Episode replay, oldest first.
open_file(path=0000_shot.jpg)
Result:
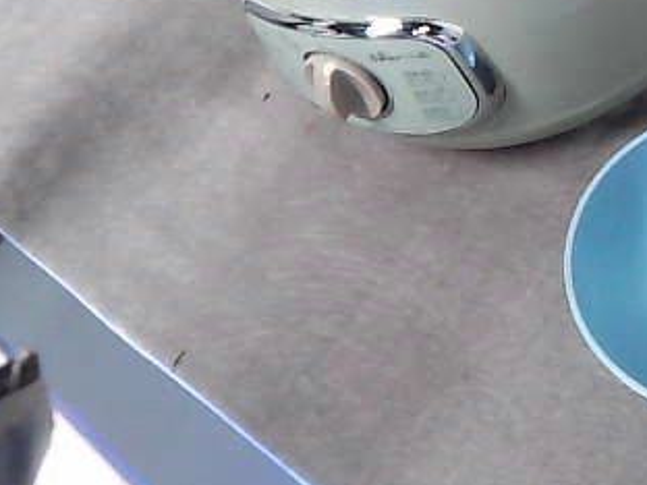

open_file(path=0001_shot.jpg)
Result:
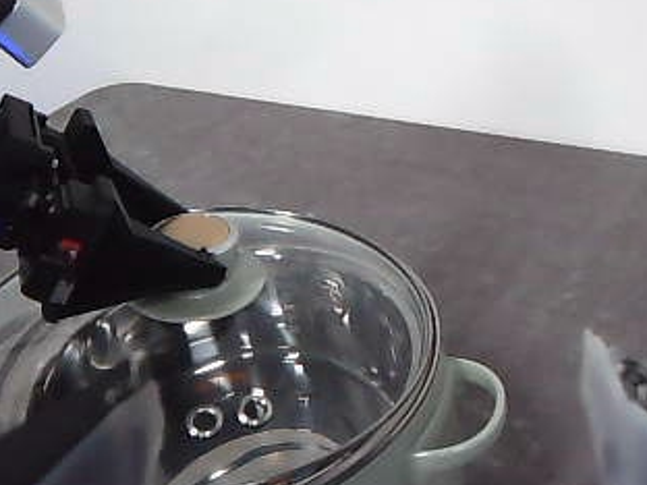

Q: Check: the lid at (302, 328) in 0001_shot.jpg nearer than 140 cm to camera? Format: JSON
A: {"result": true}
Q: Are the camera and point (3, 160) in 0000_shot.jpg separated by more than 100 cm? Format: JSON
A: {"result": false}
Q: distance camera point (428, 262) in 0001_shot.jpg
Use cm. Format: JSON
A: {"result_cm": 75.6}
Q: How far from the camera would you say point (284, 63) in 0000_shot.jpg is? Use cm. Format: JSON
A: {"result_cm": 41.5}
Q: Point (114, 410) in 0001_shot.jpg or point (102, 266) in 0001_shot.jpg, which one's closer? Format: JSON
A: {"result": "point (114, 410) in 0001_shot.jpg"}
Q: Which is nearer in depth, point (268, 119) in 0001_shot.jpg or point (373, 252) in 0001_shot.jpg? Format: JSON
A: {"result": "point (373, 252) in 0001_shot.jpg"}
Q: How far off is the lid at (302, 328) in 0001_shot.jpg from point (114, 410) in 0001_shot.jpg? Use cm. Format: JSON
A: {"result_cm": 45.0}
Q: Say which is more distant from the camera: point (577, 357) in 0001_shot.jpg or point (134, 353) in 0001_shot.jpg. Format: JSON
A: {"result": "point (577, 357) in 0001_shot.jpg"}
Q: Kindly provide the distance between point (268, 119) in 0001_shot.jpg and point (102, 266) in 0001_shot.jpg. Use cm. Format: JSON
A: {"result_cm": 59.2}
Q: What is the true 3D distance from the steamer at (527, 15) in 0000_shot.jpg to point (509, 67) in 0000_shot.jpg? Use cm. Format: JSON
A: {"result_cm": 2.6}
